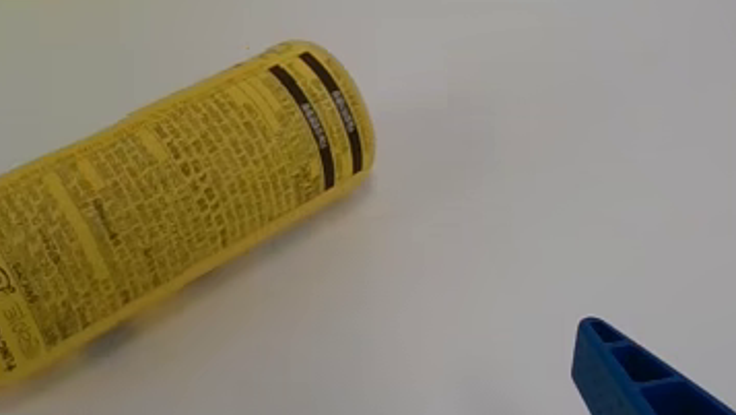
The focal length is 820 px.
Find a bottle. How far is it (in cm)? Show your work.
Position in the image: (46, 261)
Endpoints: (32, 164), (113, 327)
Size in pixels = √((113 - 32)² + (327 - 164)²) = 182 px
Physical size ≈ 5.9 cm
Depth = focal length × physical size / size in pixels = 820 × 5.9 / 182 = 26.6 cm
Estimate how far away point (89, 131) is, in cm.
38.1
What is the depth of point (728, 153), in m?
0.334
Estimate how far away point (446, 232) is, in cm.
31.3
